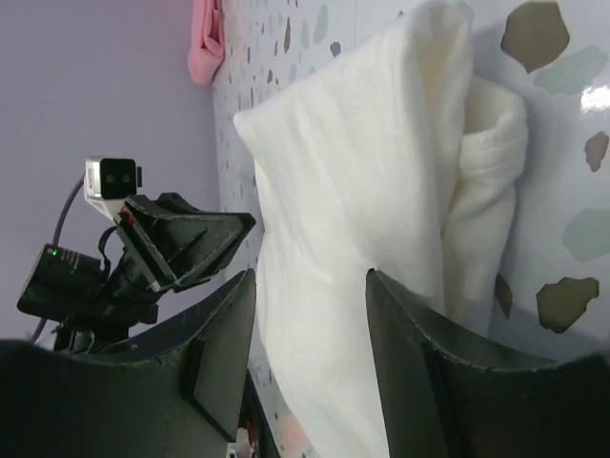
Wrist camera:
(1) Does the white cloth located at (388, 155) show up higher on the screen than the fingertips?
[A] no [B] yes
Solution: [B] yes
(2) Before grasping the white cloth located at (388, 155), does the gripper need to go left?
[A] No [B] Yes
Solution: [A] No
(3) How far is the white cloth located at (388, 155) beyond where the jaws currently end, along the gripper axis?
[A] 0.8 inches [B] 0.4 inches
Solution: [B] 0.4 inches
